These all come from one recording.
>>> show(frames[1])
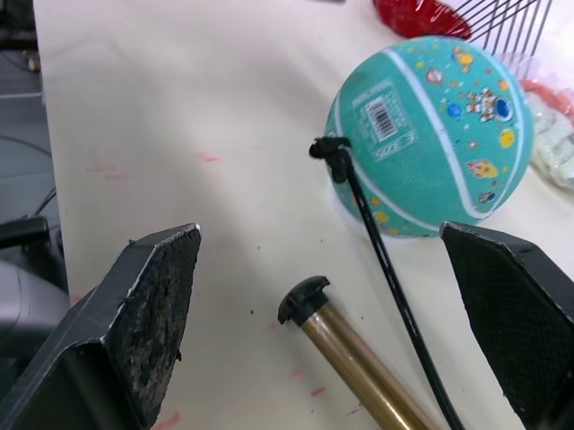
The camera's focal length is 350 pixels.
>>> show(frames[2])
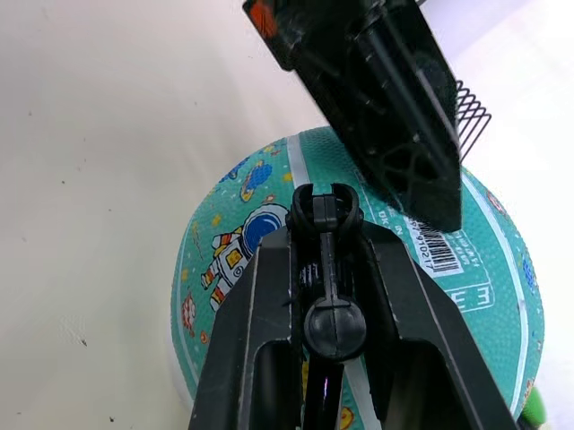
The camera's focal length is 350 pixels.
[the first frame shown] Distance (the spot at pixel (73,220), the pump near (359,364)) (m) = 0.231
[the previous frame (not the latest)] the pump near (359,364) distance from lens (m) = 0.229
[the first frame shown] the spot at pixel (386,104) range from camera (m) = 0.254
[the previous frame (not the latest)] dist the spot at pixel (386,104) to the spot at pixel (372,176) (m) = 0.053
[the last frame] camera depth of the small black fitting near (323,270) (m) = 0.078
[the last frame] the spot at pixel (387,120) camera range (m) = 0.094
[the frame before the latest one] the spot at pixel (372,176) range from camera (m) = 0.267
